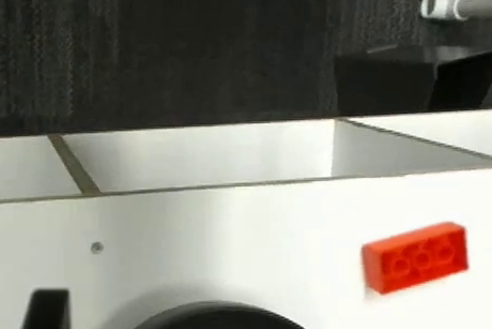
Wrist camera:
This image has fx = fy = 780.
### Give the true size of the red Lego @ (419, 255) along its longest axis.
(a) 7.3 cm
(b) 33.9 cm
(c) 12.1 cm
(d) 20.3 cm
a

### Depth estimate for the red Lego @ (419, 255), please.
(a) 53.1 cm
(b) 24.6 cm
a

